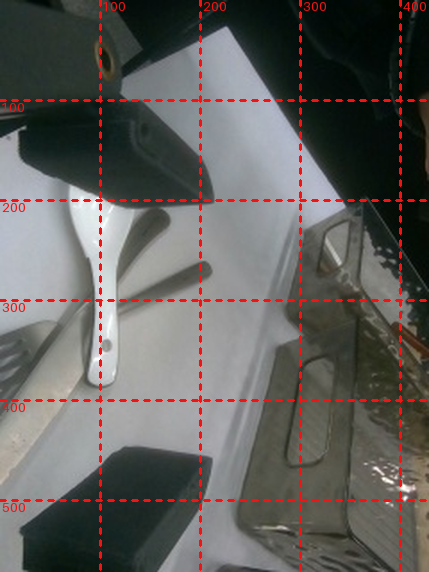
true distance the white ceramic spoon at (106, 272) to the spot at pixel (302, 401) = 0.204m
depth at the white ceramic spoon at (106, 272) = 0.215m
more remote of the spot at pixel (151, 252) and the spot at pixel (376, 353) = The spot at pixel (376, 353)
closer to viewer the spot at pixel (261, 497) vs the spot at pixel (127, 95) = The spot at pixel (261, 497)
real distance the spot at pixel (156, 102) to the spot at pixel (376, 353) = 0.280m
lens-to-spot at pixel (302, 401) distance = 0.327m
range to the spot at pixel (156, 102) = 0.337m
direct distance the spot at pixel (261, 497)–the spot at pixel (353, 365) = 0.101m
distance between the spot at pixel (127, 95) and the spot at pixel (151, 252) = 0.139m
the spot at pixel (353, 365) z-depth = 0.256m
